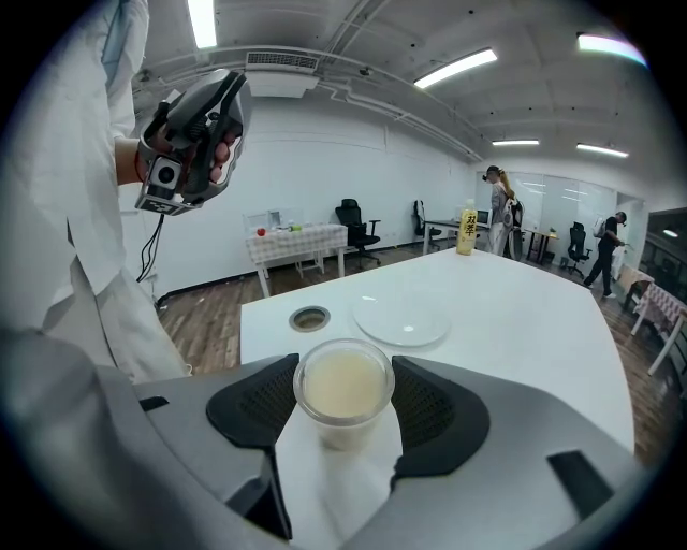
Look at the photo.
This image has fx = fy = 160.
Depth-wise, point [258, 160] or the dish: which comes first? -> Looks like the dish.
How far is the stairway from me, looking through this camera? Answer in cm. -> There isn't a stairway in this view.
